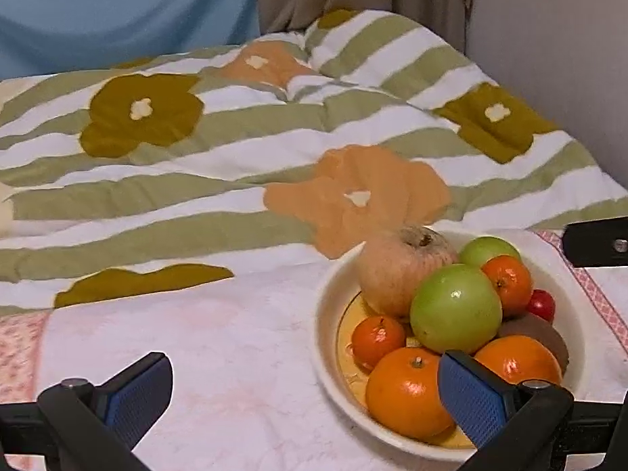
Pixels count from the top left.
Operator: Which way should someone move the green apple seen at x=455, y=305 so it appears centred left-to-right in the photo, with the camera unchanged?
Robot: Left.
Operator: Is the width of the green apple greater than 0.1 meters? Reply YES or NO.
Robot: NO.
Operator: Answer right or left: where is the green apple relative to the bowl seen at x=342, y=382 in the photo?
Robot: Right.
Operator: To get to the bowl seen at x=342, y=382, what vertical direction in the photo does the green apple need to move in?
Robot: Down.
